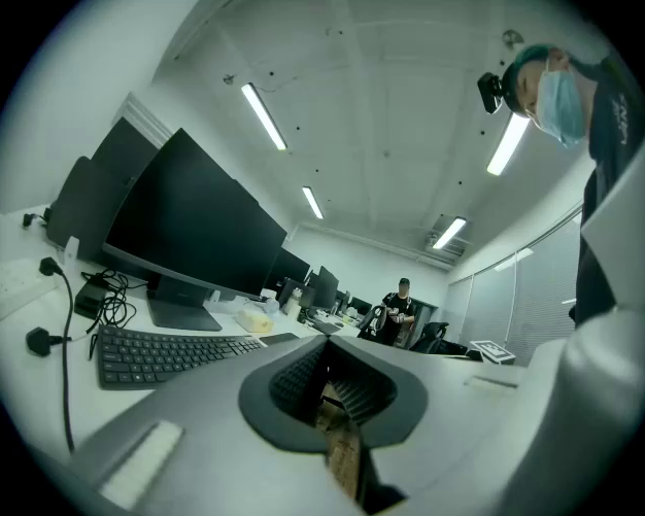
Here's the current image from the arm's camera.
1. distance camera pixel x=399, y=191
approx. 3.05 m
2. Which of pixel x=470, y=244 and pixel x=406, y=272 is at the front, depth-wise?
pixel x=470, y=244
3. Distance between pixel x=371, y=199 and pixel x=399, y=191 please
approx. 0.73 m
4. So how far away from us is pixel x=252, y=265 in this picture?
approx. 0.55 m
5. in the picture how much farther away pixel x=427, y=280 is than pixel x=284, y=323
approx. 3.19 m
